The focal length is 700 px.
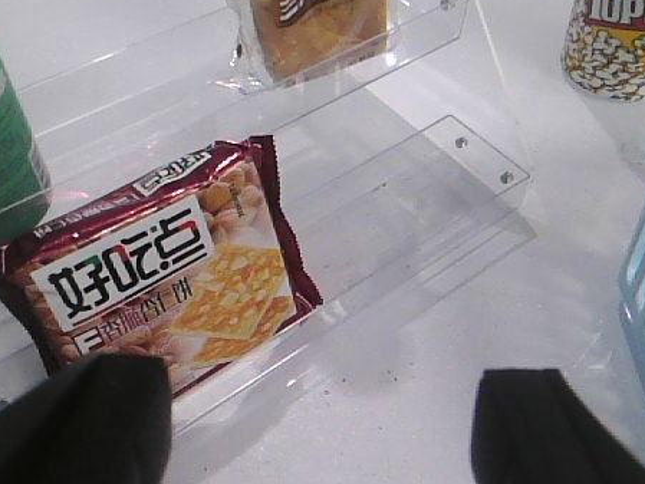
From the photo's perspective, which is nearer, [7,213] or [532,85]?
[7,213]

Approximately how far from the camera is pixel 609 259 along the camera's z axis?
465 mm

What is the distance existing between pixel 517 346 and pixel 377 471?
117mm

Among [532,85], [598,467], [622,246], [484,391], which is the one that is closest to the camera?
[598,467]

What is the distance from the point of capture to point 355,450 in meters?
0.383

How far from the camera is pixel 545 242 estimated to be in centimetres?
47.5

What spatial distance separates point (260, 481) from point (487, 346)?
0.510 feet

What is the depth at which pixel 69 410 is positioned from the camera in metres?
0.095

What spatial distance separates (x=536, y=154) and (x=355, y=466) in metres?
0.279

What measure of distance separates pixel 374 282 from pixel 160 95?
0.248 metres

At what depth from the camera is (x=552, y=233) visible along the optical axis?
18.90 inches

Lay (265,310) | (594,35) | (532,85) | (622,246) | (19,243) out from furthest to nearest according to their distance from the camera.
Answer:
(532,85), (594,35), (622,246), (265,310), (19,243)

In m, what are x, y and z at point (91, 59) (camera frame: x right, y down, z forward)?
(-0.194, -0.153, 0.599)

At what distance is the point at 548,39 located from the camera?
61.7cm

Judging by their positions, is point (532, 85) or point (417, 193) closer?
point (417, 193)

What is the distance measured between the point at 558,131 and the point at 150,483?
0.500 meters

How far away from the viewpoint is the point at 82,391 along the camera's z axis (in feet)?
0.329

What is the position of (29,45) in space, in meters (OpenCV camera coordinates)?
(-0.249, -0.168, 0.609)

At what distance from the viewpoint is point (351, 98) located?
22.52 inches

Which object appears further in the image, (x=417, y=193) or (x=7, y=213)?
(x=417, y=193)

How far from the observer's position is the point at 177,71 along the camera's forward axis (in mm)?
590

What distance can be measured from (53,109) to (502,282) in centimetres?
36.6

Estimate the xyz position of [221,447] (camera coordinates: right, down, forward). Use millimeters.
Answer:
(-55, 112, 384)
